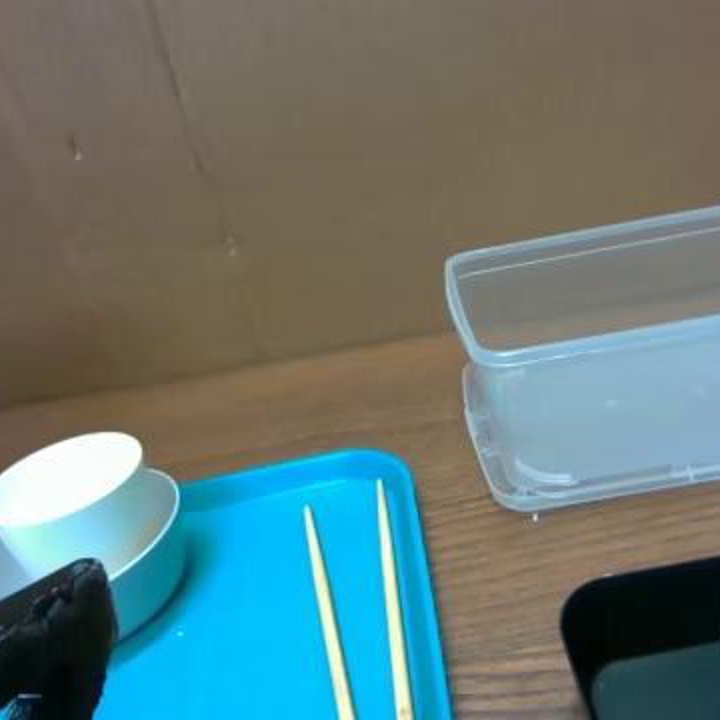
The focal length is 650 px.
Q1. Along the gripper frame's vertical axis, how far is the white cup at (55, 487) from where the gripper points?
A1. 5.4 inches down

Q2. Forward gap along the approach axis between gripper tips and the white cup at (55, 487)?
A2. roughly 8.4 inches

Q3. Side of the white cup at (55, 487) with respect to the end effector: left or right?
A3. left

